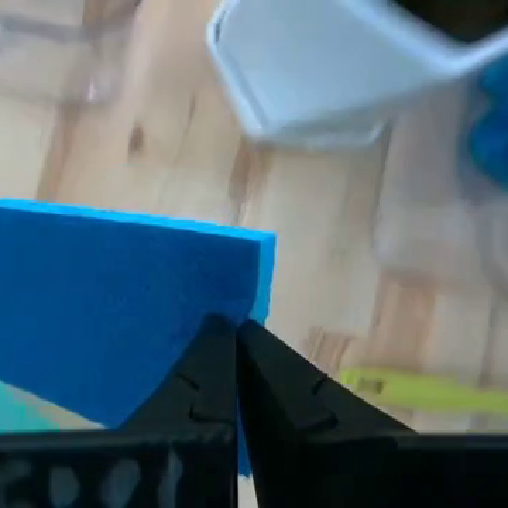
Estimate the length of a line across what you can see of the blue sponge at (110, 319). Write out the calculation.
Actual size ≈ 5.9 cm
Edges: (98, 421), (124, 213)
Size in the image = √((124 − 98)² + (421 − 213)²) = 210 px
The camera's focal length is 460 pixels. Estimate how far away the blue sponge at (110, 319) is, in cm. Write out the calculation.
Depth = focal length × actual size ÷ size in the image = 460 × 5.9 ÷ 210 = 12.9 cm
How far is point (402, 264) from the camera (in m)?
0.314
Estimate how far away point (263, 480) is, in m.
0.081
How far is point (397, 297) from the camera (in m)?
0.312
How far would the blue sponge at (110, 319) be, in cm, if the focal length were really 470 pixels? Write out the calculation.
Depth = focal length × actual size ÷ size in the image = 470 × 5.9 ÷ 210 = 13.2 cm
